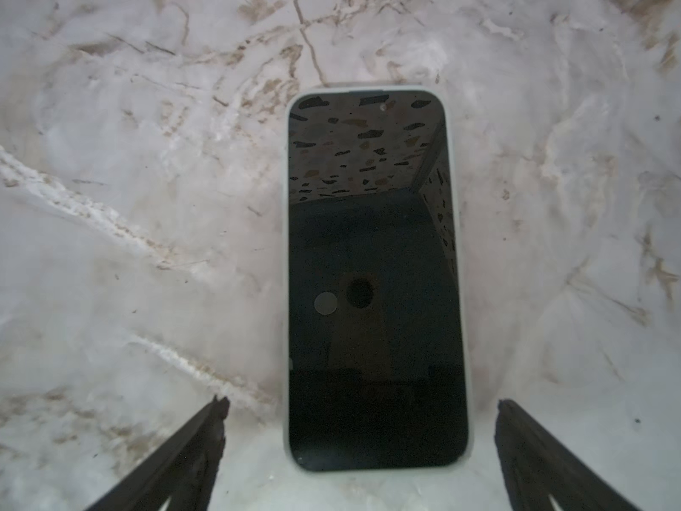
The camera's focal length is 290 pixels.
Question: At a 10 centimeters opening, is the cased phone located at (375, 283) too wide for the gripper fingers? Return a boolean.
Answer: false

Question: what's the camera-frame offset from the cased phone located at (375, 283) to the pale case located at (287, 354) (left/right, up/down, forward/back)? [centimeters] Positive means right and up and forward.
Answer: [-3.6, -2.6, -0.4]

